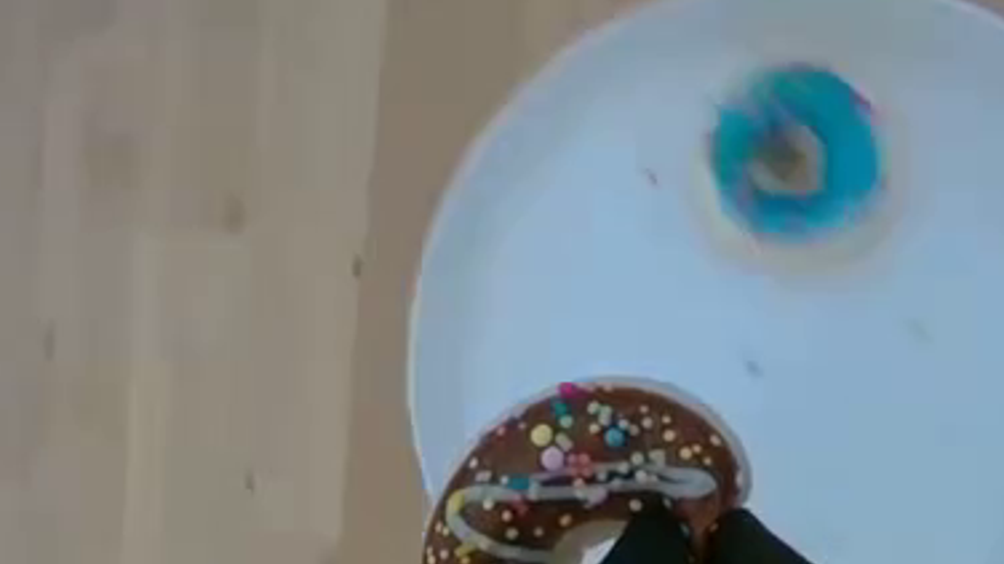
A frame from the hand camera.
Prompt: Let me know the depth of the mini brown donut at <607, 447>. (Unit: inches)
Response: Close to 4.2 inches.

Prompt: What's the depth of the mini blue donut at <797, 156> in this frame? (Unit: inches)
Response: Roughly 8.6 inches from the viewpoint.

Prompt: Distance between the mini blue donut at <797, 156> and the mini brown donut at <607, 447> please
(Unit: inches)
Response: About 5.4 inches, straight-line.

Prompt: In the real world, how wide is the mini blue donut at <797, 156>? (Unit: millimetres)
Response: roughly 41 millimetres

